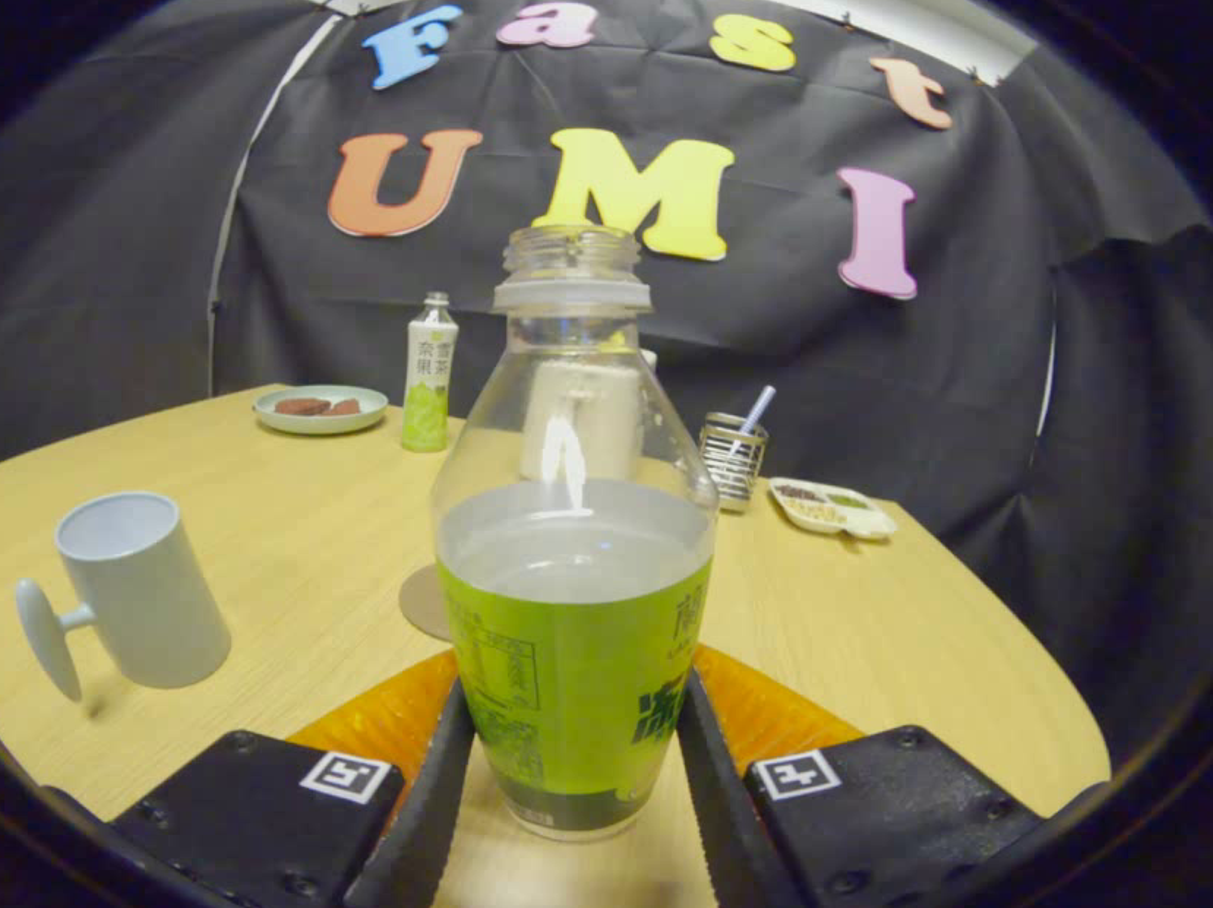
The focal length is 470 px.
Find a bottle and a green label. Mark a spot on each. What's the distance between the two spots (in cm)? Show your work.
Bottle: at (575, 490), depth ≈ 8.8 cm
Green label: at (575, 666), depth ≈ 8.6 cm
Difference across the image ≈ 4.1 cm
Depth difference = 8.8 - 8.6 = 0.2 cm
Distance = √(difference across the image² + depth difference²) = √(4.1² + 0.2²) = 4.1 cm
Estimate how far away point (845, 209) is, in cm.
59.7
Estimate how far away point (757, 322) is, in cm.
69.2
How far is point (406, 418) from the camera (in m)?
0.56
